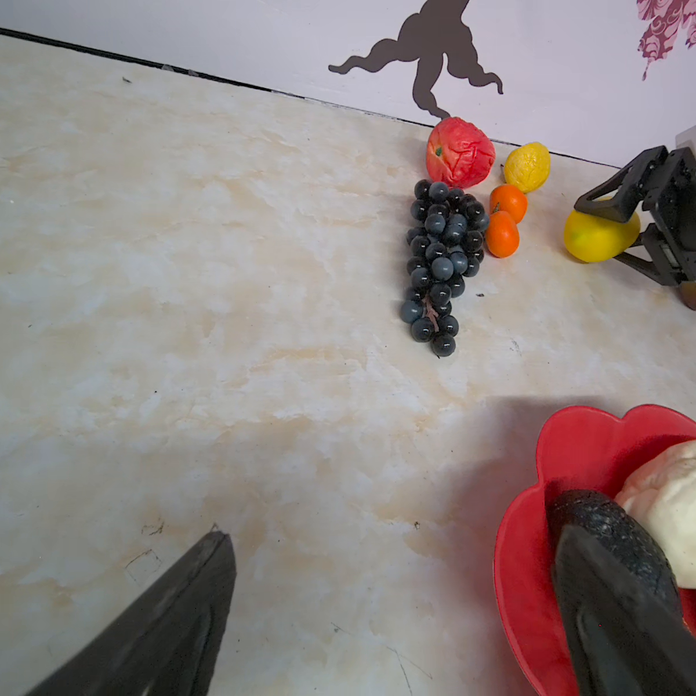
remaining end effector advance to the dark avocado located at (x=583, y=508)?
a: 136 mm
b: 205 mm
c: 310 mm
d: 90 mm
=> d: 90 mm
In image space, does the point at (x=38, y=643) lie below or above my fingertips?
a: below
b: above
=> a: below
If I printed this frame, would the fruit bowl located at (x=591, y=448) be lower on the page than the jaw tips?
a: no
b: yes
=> a: no
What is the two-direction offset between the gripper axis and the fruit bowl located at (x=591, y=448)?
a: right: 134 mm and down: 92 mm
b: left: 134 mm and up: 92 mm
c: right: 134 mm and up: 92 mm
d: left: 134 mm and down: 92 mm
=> a: right: 134 mm and down: 92 mm
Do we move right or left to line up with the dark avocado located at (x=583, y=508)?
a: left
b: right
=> b: right
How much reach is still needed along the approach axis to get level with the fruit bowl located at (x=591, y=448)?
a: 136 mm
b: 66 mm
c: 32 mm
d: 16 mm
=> a: 136 mm
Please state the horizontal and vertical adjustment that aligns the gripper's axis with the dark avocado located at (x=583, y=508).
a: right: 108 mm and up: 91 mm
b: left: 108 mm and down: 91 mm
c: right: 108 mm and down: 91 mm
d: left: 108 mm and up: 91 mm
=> c: right: 108 mm and down: 91 mm
